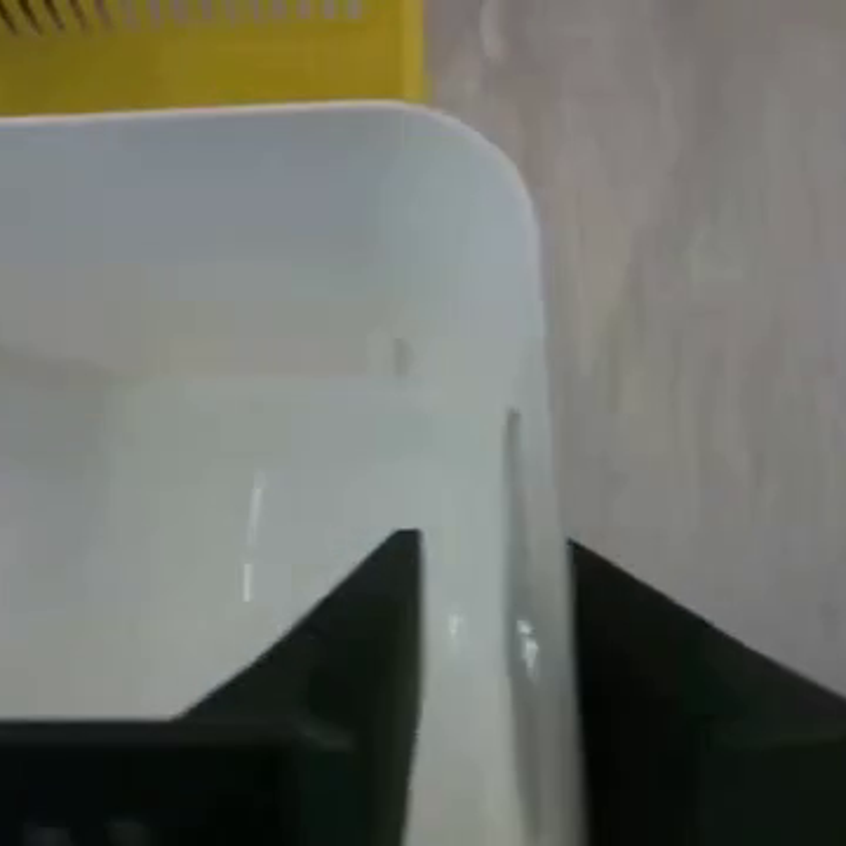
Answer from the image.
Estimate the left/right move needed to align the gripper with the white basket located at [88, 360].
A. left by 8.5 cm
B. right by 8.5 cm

A.

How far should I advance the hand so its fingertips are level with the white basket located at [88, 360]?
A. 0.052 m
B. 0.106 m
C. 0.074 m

C.

